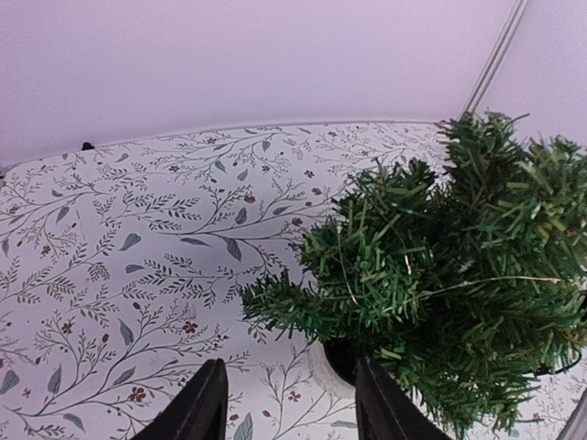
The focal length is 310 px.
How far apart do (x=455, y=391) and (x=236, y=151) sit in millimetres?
457

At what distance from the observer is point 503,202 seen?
0.370 ft

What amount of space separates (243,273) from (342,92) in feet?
1.456

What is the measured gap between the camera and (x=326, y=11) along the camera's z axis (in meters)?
0.458

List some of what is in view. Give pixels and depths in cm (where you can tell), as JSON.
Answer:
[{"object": "pot", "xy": [342, 358]}, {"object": "foliage", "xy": [459, 266], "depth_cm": 14.5}, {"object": "fine wire", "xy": [495, 280]}]

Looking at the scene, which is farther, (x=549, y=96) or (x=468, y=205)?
(x=549, y=96)

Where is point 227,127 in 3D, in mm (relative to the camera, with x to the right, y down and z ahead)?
(-119, -164, 559)

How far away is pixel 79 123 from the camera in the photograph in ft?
1.381

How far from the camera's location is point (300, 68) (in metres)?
0.532

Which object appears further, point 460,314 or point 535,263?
point 460,314

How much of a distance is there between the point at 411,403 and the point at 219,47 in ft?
1.677

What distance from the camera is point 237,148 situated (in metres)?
0.510

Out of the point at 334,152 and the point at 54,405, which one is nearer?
the point at 54,405

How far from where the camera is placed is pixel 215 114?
1.756ft

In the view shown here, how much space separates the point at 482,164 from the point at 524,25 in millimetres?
874

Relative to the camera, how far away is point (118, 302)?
0.297 m

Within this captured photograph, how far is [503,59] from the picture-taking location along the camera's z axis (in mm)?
680

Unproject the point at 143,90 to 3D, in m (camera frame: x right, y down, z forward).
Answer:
(-0.237, -0.202, 0.438)
